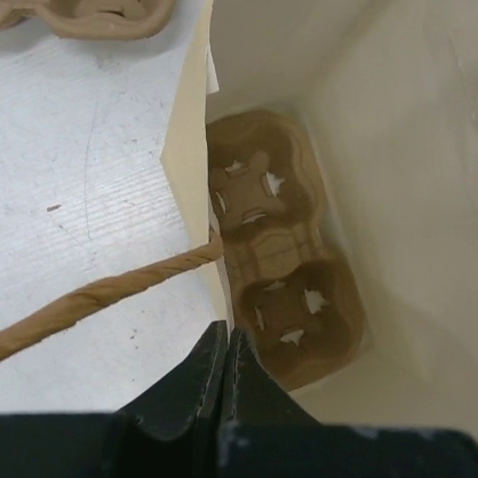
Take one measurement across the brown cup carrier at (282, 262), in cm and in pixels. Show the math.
True size ~ 20.7 cm
Opposite edges: (236, 115), (319, 378)
Size in the image = sqrt((319 - 236)**2 + (378 - 115)**2) = 276 px
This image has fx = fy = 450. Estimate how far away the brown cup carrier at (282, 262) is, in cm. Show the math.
Depth = focal length * true size / size in the image = 450 * 20.7 / 276 = 33.8 cm
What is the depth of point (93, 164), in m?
0.384
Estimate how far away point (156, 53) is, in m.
0.376
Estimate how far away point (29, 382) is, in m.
0.406
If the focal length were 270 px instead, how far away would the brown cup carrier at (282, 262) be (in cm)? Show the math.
Depth = focal length * true size / size in the image = 270 * 20.7 / 276 = 20.2 cm
